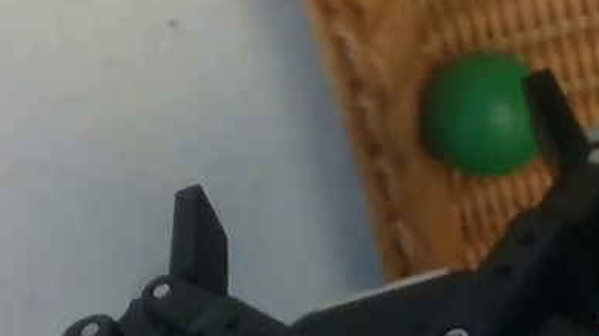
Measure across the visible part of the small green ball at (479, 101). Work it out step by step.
Physical size ≈ 4.3 cm
Edges: (479, 52), (479, 174)
Apparent size = 174 - 52 = 122 px
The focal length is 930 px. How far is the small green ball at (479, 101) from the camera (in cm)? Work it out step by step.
Depth = focal length · physical size / apparent size = 930 · 4.3 / 122 = 32.8 cm
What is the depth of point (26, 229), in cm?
40.2
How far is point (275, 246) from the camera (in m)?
0.41
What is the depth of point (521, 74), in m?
0.33
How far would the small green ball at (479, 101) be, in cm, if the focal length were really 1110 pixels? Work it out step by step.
Depth = focal length · physical size / apparent size = 1110 · 4.3 / 122 = 39.1 cm
